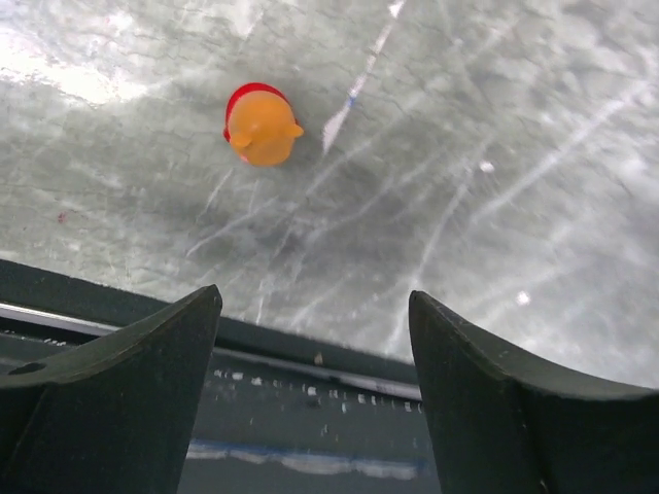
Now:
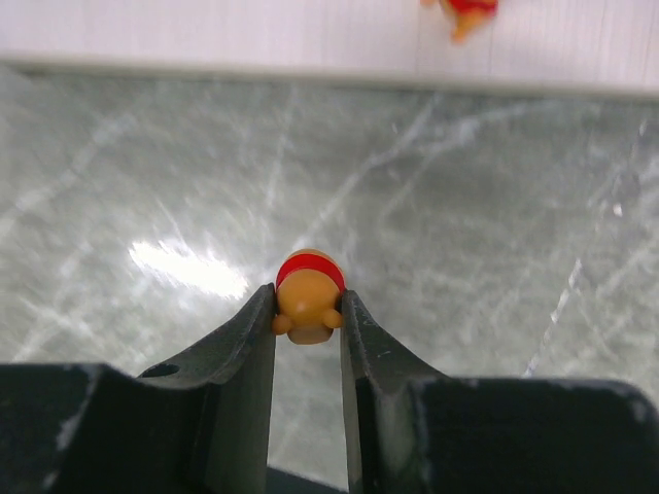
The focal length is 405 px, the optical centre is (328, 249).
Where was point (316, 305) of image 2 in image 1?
moved
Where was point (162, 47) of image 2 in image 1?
out of view
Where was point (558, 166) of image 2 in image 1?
out of view
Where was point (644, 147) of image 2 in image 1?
out of view
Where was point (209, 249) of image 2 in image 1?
out of view
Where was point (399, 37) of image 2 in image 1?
out of view
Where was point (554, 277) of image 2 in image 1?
out of view
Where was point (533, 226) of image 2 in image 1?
out of view
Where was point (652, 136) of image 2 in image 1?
out of view
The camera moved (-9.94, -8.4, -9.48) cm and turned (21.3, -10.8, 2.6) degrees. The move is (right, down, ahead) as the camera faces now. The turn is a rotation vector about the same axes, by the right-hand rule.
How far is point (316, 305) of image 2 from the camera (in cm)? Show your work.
Match in image 1: it moved, so can't triangulate
Depth ≈ 13.9 cm
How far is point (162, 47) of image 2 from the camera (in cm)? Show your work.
Match in image 1: out of view, so can't triangulate
Depth ≈ 18.0 cm
